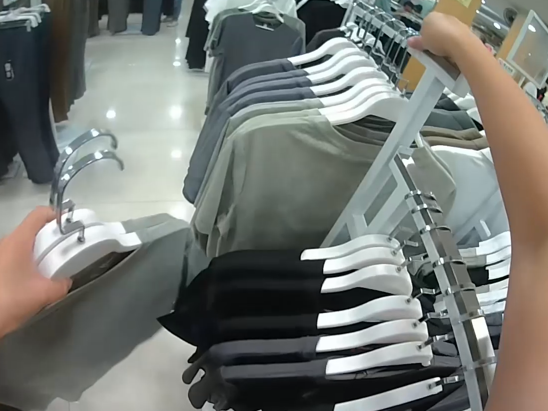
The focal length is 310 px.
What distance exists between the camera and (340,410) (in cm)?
29.9

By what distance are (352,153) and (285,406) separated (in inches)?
21.22

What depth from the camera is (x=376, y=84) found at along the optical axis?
0.445 m

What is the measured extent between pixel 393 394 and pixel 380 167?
1.040 ft

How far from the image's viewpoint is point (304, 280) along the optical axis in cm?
42.7

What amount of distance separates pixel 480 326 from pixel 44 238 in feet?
1.349

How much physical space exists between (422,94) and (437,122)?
37.7 cm

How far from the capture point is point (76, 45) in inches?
60.75

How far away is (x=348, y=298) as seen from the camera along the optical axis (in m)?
0.411

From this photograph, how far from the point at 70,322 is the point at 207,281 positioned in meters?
0.223

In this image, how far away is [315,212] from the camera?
585 mm

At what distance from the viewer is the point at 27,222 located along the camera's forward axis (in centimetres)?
19.7

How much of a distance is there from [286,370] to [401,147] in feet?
1.101

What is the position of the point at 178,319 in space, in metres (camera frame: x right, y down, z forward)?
(-0.175, 0.209, 0.517)

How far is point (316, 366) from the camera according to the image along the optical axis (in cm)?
34.9

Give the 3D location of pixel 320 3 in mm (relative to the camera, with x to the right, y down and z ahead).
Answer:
(358, -1466, 1856)

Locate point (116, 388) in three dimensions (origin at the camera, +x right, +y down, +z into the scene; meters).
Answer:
(-0.646, 0.747, 0.975)

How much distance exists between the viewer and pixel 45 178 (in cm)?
170.6
